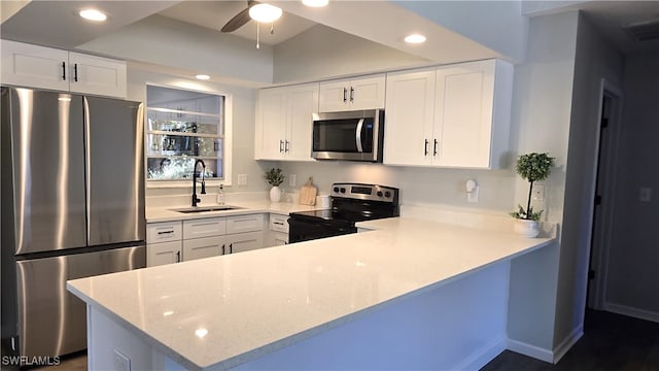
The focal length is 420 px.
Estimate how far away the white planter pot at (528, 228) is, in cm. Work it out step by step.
Edge pixels: (514, 228), (539, 228)
Actual size ≈ 16.5 cm
Size in pixels = 539 - 514 = 25 px
Distance from the camera = focal length · actual size / size in pixels = 420 · 16.5 / 25 = 277.2 cm
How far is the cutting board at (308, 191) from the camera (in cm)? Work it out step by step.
Edge pixels: (311, 176), (306, 205)
Actual size ≈ 30.1 cm
Size in pixels = √((311 - 306)² + (205 - 176)²) = 29 px
Distance from the camera = focal length · actual size / size in pixels = 420 · 30.1 / 29 = 435.9 cm
